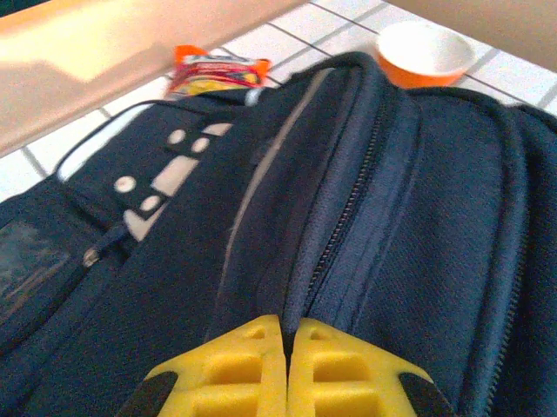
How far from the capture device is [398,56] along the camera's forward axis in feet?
1.49

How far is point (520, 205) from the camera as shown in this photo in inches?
4.56

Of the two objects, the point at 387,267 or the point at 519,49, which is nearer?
the point at 387,267

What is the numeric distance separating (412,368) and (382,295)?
4.1 cm

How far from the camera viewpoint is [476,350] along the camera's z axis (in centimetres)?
9.3

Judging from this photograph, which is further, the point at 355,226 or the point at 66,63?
the point at 66,63

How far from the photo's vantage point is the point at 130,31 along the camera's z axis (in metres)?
0.45

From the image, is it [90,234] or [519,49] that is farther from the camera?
[519,49]

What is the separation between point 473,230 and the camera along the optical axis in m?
0.11

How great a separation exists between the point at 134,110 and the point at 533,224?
343 millimetres

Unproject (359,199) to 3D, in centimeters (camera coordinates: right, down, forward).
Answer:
(2.6, -0.3, 10.9)

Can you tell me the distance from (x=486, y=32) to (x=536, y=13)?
0.204 ft

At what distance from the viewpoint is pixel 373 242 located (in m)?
0.11

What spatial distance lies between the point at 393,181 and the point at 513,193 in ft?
0.14

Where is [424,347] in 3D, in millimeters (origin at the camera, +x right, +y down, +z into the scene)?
(41, 38, 96)

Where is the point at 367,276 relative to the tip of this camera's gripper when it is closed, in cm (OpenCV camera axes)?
(2.6, -1.4, 1.2)

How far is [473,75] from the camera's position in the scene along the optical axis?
476 mm

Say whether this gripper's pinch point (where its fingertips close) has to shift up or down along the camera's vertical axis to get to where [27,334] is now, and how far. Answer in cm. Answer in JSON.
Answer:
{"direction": "down", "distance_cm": 5.0}

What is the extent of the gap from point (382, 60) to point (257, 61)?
0.16 metres

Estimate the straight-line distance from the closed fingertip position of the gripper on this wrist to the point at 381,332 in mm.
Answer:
31

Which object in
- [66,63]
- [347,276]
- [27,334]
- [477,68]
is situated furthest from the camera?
[477,68]

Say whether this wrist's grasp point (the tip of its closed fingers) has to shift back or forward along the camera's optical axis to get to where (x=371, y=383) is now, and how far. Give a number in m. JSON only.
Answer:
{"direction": "back", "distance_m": 0.033}

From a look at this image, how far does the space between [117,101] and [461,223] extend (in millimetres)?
457

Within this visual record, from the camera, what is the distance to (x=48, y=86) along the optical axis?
41.6cm

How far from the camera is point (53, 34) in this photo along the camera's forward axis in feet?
1.28

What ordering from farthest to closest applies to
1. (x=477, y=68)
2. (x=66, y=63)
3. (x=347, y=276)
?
(x=477, y=68), (x=66, y=63), (x=347, y=276)

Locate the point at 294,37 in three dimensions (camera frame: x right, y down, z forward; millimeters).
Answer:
(28, -269, 533)
